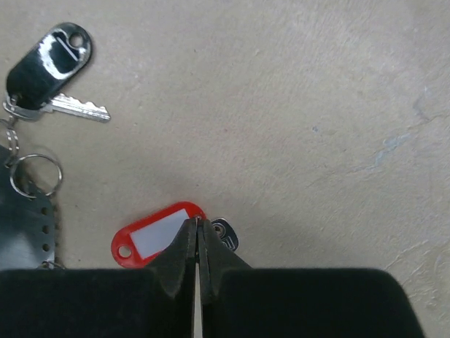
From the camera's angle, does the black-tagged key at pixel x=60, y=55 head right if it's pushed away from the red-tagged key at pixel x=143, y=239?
no
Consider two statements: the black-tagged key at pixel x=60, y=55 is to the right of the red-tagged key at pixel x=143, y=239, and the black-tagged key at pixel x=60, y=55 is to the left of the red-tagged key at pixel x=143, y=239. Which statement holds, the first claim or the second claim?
the second claim
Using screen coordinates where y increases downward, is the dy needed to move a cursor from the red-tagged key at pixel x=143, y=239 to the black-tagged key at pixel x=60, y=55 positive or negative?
negative
